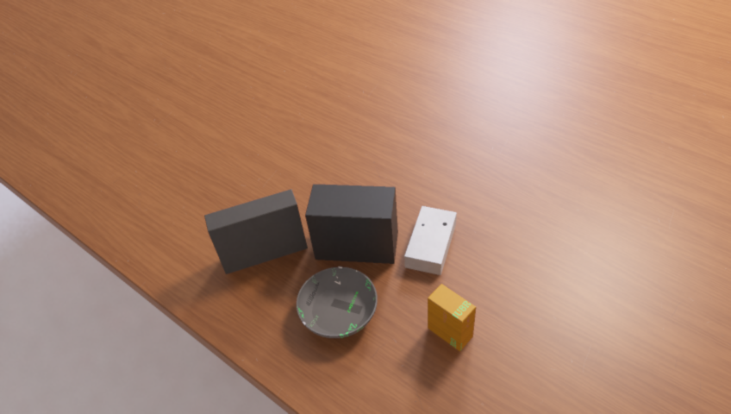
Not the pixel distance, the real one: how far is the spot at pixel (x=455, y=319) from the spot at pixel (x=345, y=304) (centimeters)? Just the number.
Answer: 15.7
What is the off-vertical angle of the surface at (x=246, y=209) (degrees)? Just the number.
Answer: 90
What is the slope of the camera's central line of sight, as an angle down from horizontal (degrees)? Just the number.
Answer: 48
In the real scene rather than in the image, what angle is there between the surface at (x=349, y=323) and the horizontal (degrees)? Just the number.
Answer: 0
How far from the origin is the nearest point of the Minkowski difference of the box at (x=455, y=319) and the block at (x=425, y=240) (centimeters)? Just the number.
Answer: 6.0
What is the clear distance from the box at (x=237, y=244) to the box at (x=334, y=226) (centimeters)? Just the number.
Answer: 1.4
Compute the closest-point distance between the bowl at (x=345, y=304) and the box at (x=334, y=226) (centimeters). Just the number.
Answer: 3.0
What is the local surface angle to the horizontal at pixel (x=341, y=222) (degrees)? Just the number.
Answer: 90
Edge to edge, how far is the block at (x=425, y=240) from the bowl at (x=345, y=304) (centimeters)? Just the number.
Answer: 5.9
